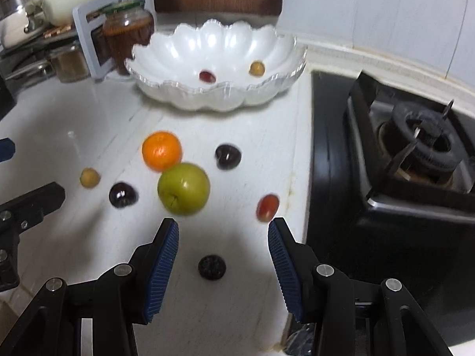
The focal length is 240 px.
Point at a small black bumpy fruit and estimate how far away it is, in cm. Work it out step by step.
Location: (227, 154)
Edge pixels: (225, 143), (231, 169)
Apparent span = √((231 - 225)² + (169 - 143)²) = 27 px
True span ≈ 2.8 cm
Distance from the camera = focal length · true span / apparent span = 240 · 2.8 / 27 = 24.9 cm
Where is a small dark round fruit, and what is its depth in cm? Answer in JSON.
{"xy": [212, 266], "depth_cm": 18.0}
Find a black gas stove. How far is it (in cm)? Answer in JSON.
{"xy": [422, 193], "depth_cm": 18.0}
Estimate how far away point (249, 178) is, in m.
0.258
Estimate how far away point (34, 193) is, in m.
0.107
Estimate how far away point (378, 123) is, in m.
0.303
